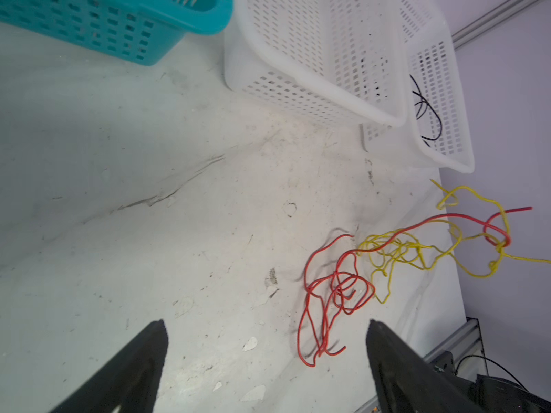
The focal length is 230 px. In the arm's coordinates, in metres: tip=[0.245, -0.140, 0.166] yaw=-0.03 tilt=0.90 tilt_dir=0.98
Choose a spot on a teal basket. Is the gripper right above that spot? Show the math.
Teal basket: pixel (134, 30)
Going straight down, the gripper lands at: (175, 300)
Error right in the image ≈ -0.063 m
Error up in the image ≈ 0.186 m
Image right, in the arm's axes = (cos(yaw), sin(yaw)) = (cos(-0.03), sin(-0.03)) = (1.000, -0.030)
Image up, in the arm's axes = (-sin(yaw), cos(yaw)) = (0.030, 1.000)
Move = error right × image right + error up × image up = -0.063 × (1.000, -0.030) + 0.186 × (0.030, 1.000) = (-0.057, 0.188) m
Target = tip + move = (0.245, -0.140) + (-0.057, 0.188) = (0.188, 0.048) m
Distance to move = √((-0.057)² + 0.188²) = 0.196 m
Lined up (within 0.02 m)? 0.196 ≥ 0.02, so no
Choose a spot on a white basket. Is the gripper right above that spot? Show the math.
White basket: pixel (315, 56)
Going straight down, the gripper lands at: (175, 300)
Error right in the image ≈ 0.186 m
Error up in the image ≈ 0.344 m
Image right, in the arm's axes = (cos(yaw), sin(yaw)) = (cos(-0.03), sin(-0.03)) = (1.000, -0.030)
Image up, in the arm's axes = (-sin(yaw), cos(yaw)) = (0.030, 1.000)
Move = error right × image right + error up × image up = 0.186 × (1.000, -0.030) + 0.344 × (0.030, 1.000) = (0.196, 0.338) m
Target = tip + move = (0.245, -0.140) + (0.196, 0.338) = (0.441, 0.198) m
Distance to move = √(0.196² + 0.338²) = 0.391 m
Lined up (within 0.02 m)? 0.391 ≥ 0.02, so no
